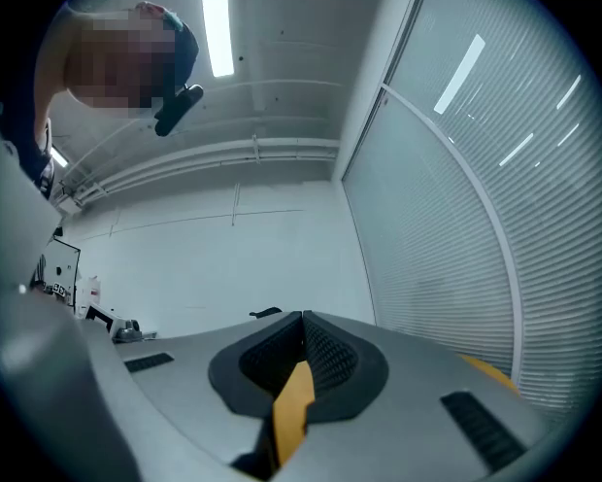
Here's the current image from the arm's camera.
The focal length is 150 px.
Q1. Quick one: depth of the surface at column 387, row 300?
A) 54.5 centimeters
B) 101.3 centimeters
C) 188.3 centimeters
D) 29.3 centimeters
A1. B)

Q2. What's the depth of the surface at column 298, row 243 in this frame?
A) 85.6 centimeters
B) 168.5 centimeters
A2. B)

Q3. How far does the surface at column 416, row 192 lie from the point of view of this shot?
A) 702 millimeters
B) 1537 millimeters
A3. A)

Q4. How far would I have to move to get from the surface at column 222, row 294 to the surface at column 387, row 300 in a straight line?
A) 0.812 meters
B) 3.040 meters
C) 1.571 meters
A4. C)

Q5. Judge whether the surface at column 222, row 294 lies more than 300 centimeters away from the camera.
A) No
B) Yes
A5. A)

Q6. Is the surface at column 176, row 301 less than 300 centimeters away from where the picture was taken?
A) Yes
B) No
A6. A)

